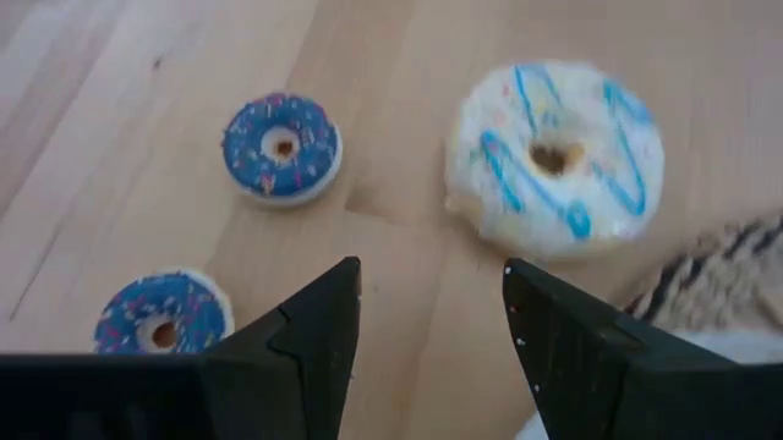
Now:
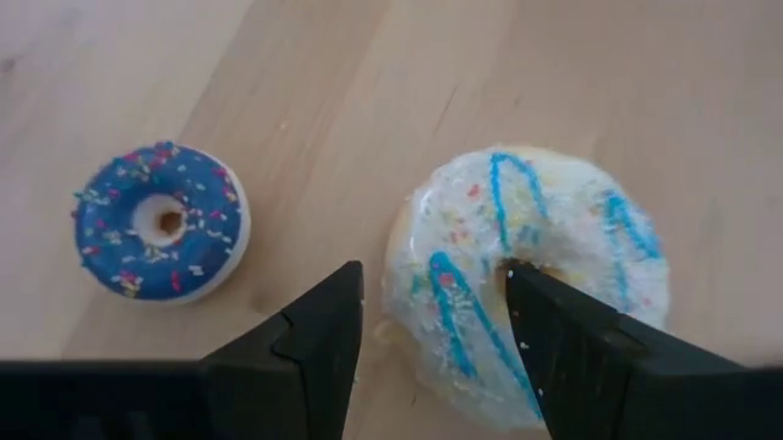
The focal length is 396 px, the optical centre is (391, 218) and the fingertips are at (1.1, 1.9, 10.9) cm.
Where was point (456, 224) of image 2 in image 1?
[496, 113]
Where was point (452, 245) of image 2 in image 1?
[494, 126]
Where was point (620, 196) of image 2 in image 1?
[615, 84]
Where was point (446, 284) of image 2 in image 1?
[494, 151]
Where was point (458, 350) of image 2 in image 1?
[509, 195]
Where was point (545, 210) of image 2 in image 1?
[559, 99]
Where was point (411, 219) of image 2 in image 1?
[462, 116]
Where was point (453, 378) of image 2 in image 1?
[508, 216]
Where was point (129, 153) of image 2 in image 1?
[255, 100]
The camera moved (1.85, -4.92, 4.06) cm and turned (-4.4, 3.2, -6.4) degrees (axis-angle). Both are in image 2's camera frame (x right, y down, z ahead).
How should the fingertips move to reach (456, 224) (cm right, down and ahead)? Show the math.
Match in image 1: (496, 113)
Lens distortion: small
Corrected for the turn = (496, 113) rotated by (4.4, -3.2, 6.4) degrees = (488, 93)
Parallax in y = 93 - 224 = -131 px
Pixels from centre = 93 - 218 = -125 px
Depth = (focal length * move down - pixels from centre * move ahead) / parallax = (396 * (-4.92) - (-125) * 4.06) / (-131) = (-1948.32 - (-507.5)) / (-131) = -1440.82 / (-131) = 11.0 cm
Right of the camera = (x - centre x) * depth / focal length = (456 - 391) * 11.0 / 396 = 1.8 cm
Down from the camera = (y - centre y) * depth / focal length = (224 - 218) * 11.0 / 396 = 0.2 cm
Offset = (right, down, depth) - fingertips = (1.8, 0.2, 11.0) - (1.1, 1.9, 10.9) = (0.7, -1.7, 0.1) cm
Is that point where the fingertips would close? maybe
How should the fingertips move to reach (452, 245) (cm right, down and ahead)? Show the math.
Match in image 1: (494, 126)
Lens distortion: small
Corrected for the turn = (494, 126) rotated by (4.4, -3.2, 6.4) degrees = (484, 106)
Parallax in y = 106 - 245 = -139 px
Pixels from centre = 106 - 218 = -112 px
Depth = (focal length * move down - pixels from centre * move ahead) / parallax = (396 * (-4.92) - (-112) * 4.06) / (-139) = (-1948.32 - (-454.72)) / (-139) = -1493.6 / (-139) = 10.7 cm
Right of the camera = (x - centre x) * depth / focal length = (452 - 391) * 10.7 / 396 = 1.6 cm
Down from the camera = (y - centre y) * depth / focal length = (245 - 218) * 10.7 / 396 = 0.7 cm
Offset = (right, down, depth) - fingertips = (1.6, 0.7, 10.7) - (1.1, 1.9, 10.9) = (0.5, -1.2, -0.2) cm
Is that point where the fingertips would close? maybe
